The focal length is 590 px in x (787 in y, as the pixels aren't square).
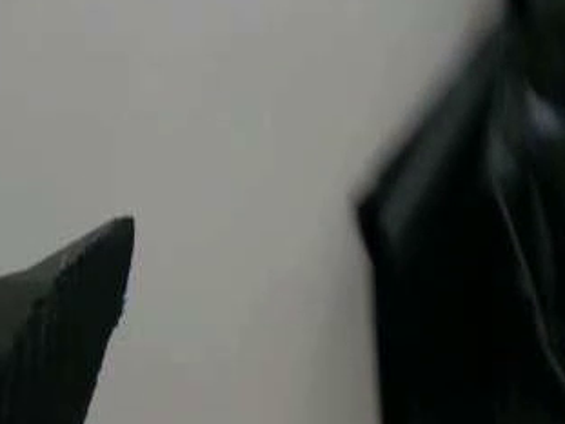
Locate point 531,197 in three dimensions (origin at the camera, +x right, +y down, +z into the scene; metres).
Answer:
(0.163, -0.007, 0.373)

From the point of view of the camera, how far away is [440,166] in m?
0.38

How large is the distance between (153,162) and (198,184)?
29 mm

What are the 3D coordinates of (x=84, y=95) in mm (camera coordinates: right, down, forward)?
(-113, -50, 347)

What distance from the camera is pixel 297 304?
38.5cm

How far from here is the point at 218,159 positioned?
0.37 m

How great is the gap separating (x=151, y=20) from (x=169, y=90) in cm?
3.2

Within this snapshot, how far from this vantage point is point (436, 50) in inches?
16.10

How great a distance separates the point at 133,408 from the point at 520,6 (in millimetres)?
323

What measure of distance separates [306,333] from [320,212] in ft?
0.20

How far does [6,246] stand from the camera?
1.108 feet

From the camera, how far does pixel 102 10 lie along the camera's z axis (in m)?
0.35

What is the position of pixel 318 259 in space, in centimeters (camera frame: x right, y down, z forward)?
(2.5, 2.4, 38.9)

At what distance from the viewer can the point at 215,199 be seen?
0.37 meters

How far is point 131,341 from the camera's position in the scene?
0.36 meters

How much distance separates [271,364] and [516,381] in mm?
167

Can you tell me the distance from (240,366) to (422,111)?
0.589 ft

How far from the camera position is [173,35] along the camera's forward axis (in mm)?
360
